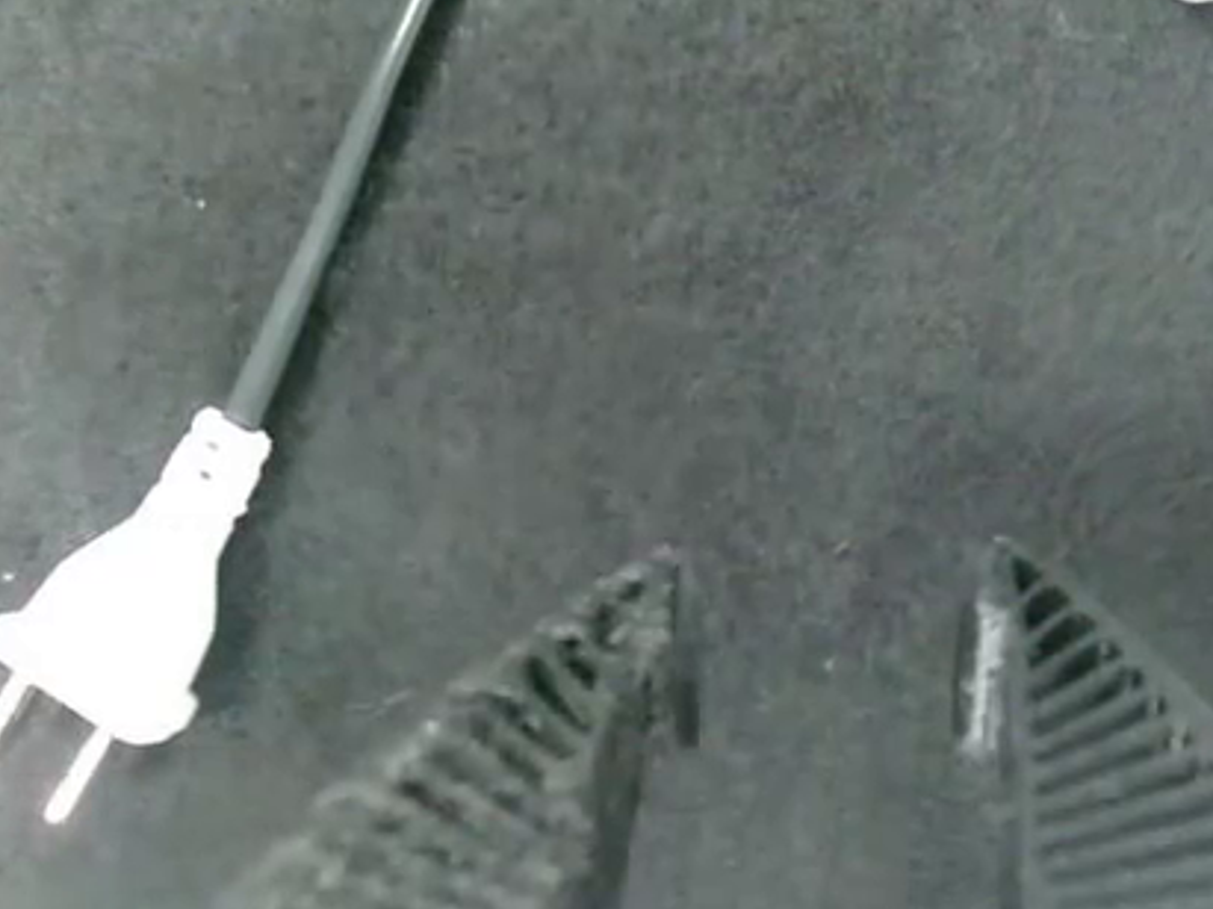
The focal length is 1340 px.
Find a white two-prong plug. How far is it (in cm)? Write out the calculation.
Location: (113, 636)
Edge pixels: (71, 556), (193, 676)
Span in pixels = √((193 − 71)² + (676 − 556)²) = 171 px
True span ≈ 2.1 cm
Depth = focal length × true span ÷ span in pixels = 1340 × 2.1 ÷ 171 = 16.5 cm
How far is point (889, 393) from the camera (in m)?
0.156
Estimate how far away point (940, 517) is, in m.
0.156
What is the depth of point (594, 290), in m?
0.160
